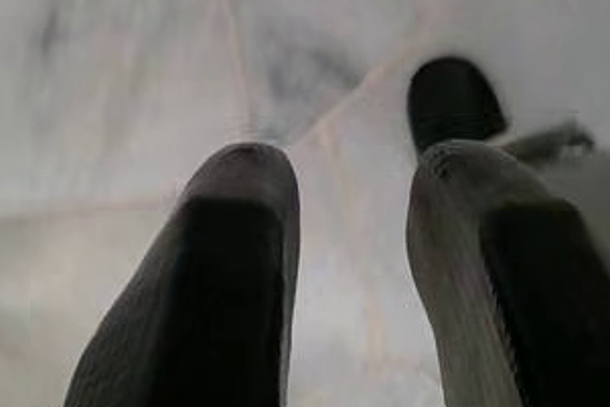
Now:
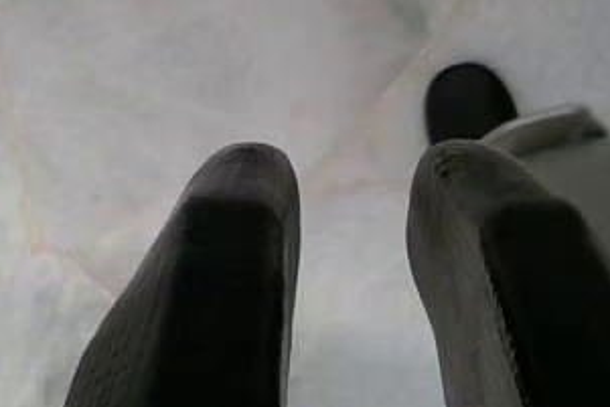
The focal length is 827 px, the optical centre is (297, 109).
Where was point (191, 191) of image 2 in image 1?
on the gripper
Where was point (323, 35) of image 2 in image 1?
out of view
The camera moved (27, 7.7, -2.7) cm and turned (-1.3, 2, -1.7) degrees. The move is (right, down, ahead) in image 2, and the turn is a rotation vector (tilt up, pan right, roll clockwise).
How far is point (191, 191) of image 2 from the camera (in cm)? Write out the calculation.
Match in image 1: it moves with the camera, so can't triangulate
Depth ≈ 8.1 cm
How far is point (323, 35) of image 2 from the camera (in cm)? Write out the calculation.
Match in image 1: out of view, so can't triangulate
Depth ≈ 67.2 cm
